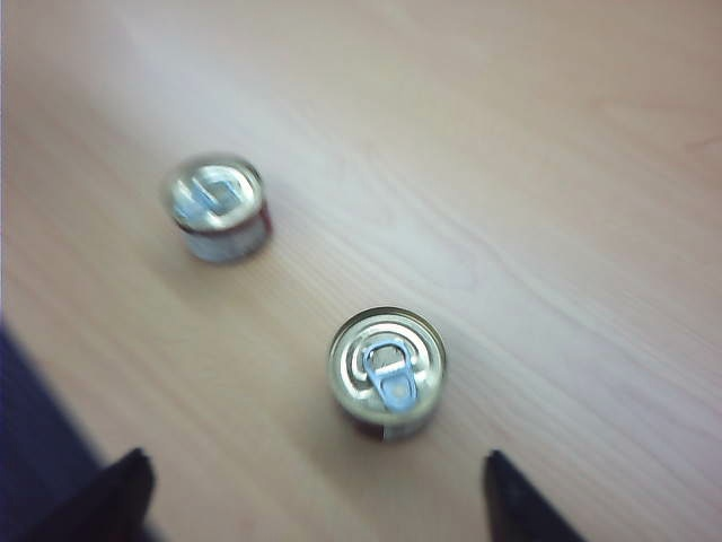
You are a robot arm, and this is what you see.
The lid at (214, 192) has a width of 5.3 centimetres.
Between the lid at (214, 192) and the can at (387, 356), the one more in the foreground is the can.
